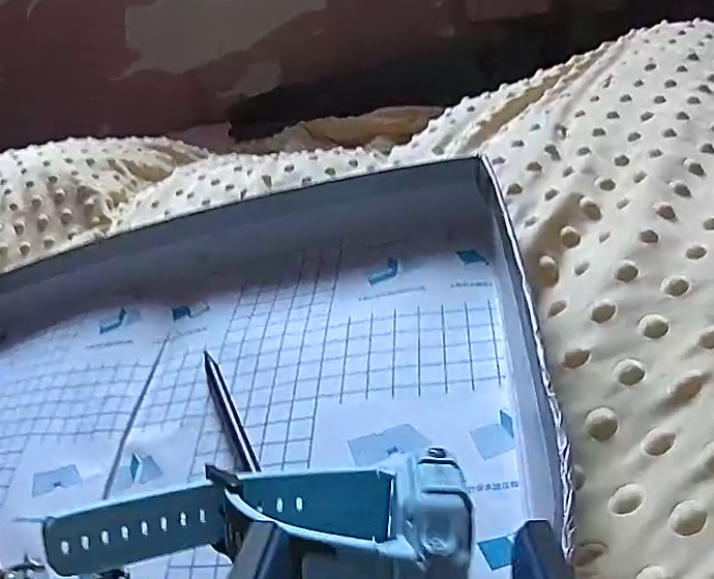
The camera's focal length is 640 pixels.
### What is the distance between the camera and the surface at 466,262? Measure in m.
It's roughly 0.283 m from the lens.

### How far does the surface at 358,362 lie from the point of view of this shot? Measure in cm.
About 24.8 cm from the camera.

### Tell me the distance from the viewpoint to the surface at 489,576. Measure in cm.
The camera is 16.3 cm from the surface at 489,576.

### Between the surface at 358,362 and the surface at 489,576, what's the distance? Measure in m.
Somewhere around 0.106 m.

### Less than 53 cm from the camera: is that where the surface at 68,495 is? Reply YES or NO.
YES

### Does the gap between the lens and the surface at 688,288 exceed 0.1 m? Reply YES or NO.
YES

